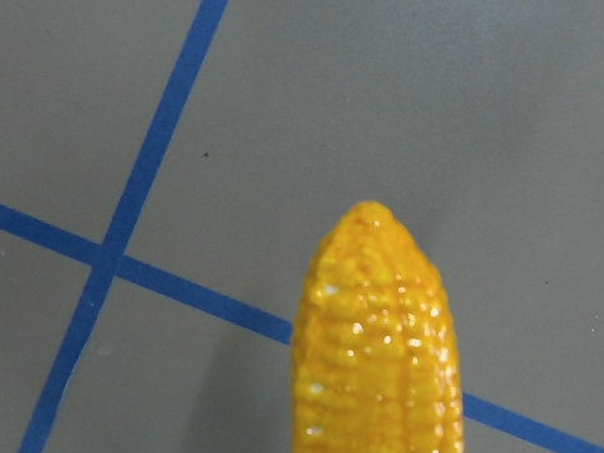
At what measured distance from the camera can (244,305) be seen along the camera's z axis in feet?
0.813

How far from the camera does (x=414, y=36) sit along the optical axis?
0.237 meters

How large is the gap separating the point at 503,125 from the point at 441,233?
53mm

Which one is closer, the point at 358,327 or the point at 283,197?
the point at 358,327

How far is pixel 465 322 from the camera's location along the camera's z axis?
9.82 inches

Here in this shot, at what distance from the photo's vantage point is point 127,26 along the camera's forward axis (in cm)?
23.8

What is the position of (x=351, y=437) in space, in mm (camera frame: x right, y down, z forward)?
(11, 45, 123)

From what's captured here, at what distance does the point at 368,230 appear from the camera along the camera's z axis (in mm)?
140

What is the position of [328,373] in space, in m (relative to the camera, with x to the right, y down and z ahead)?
(0.006, 0.032, 0.127)

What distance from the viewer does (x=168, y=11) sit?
9.34 inches

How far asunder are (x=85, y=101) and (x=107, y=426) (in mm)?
140

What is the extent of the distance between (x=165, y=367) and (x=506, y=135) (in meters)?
0.177

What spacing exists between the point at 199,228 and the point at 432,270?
0.417 ft

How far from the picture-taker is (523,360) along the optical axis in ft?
0.824

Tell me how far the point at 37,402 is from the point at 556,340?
22.7 cm

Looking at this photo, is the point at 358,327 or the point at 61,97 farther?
the point at 61,97

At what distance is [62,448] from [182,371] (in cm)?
6.2

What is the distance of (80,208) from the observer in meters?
0.245

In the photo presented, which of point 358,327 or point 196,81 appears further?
point 196,81

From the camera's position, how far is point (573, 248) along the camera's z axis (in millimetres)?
246

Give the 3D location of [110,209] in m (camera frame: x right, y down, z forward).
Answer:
(-0.081, -0.007, 0.244)
